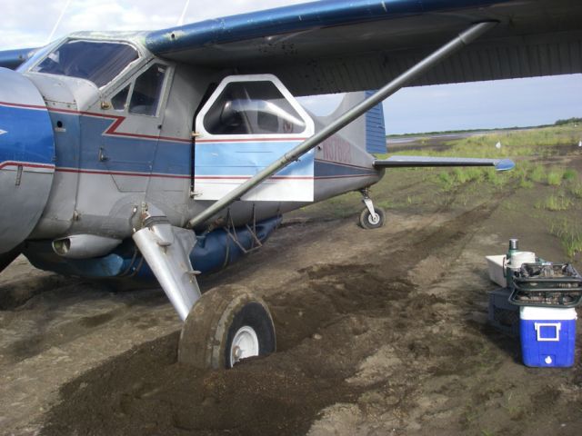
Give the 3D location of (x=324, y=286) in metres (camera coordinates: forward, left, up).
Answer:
(6.52, -0.41, -0.84)

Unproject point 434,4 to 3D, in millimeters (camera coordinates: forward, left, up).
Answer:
(4238, -1142, 1708)

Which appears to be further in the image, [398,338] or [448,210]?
[448,210]

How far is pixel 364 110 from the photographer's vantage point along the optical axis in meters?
4.74

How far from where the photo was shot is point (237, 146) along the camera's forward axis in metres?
5.46

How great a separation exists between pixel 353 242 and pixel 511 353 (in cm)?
522

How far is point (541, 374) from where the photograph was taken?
3.82 metres

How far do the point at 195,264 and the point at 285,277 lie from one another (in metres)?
1.59

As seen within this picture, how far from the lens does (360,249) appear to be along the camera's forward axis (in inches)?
346

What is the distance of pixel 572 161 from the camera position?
22703 mm

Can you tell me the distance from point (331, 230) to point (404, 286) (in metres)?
4.37

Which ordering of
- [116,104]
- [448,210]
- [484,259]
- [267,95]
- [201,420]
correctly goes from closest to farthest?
1. [201,420]
2. [116,104]
3. [267,95]
4. [484,259]
5. [448,210]

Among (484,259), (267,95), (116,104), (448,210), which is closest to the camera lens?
(116,104)

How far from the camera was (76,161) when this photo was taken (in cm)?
433

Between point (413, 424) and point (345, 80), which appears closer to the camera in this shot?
point (413, 424)

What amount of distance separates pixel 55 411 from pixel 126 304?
2.68m

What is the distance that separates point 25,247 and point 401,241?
614 cm

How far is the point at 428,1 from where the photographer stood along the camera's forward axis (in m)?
4.22

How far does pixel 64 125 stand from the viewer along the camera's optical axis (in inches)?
166

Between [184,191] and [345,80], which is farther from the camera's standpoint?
[345,80]

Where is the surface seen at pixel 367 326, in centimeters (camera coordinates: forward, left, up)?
(505, -73, -103)

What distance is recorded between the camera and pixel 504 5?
4.28 meters

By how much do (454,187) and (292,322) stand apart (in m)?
12.4
